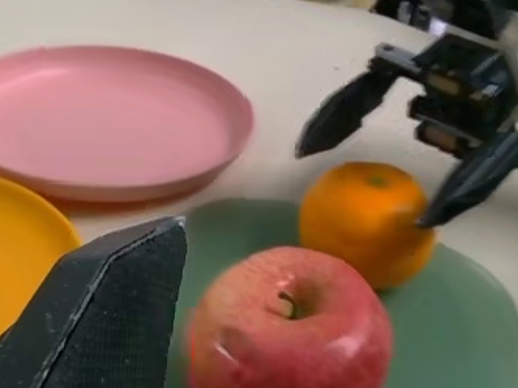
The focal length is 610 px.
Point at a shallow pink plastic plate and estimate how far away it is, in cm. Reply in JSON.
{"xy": [92, 123], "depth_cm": 41.7}
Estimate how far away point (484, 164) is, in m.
0.297
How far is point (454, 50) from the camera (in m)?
0.325
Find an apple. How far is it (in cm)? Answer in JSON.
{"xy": [287, 334], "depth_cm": 20.9}
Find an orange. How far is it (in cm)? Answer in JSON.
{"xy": [361, 212], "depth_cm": 30.4}
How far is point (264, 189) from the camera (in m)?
0.397
